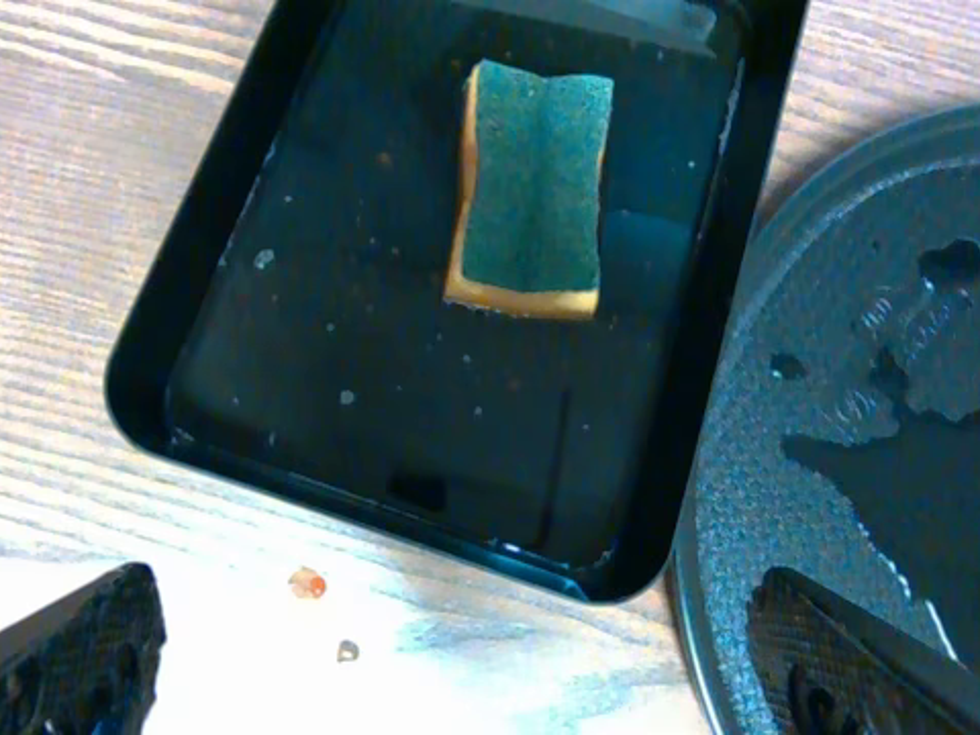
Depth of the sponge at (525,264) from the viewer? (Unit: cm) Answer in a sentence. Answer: The estimated depth of the sponge from the camera is 23.5 centimetres.
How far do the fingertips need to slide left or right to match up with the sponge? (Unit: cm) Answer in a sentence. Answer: In the left-right direction, the sponge is displaced from the claw by 2.5 centimetres right.
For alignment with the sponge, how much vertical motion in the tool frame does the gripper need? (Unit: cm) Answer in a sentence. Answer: The gripper's vertical error to the sponge, expressed in its own frame, is 0.2 centimetres up.
